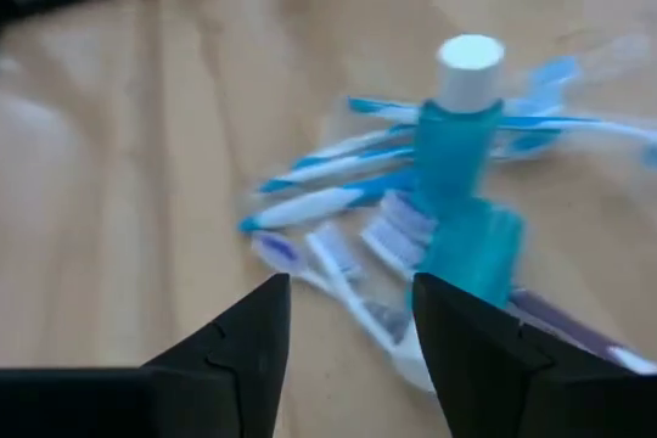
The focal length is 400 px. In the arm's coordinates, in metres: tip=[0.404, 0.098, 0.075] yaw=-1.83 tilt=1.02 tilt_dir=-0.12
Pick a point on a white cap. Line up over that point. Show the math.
White cap: pixel (470, 73)
Where the gripper would land: (376, 371)
Gap right in the image ~ 0.048 m
Gap up in the image ~ 0.074 m
Image right, in the arm's axes = (cos(yaw), sin(yaw)) = (cos(-1.83), sin(-1.83)) = (-0.256, -0.967)
Image up, in the arm's axes = (-sin(yaw), cos(yaw)) = (0.967, -0.256)
Move = gap right * image right + gap up * image up = 0.048 * (-0.256, -0.967) + 0.074 * (0.967, -0.256) = (0.059, -0.065) m
Target = tip + move = (0.404, 0.098) + (0.059, -0.065) = (0.463, 0.033) m
Length of the move = sqrt(0.059**2 + (-0.065)**2) = 0.088 m
Already lined up (within 0.02 m)? 0.088 >= 0.02, so no
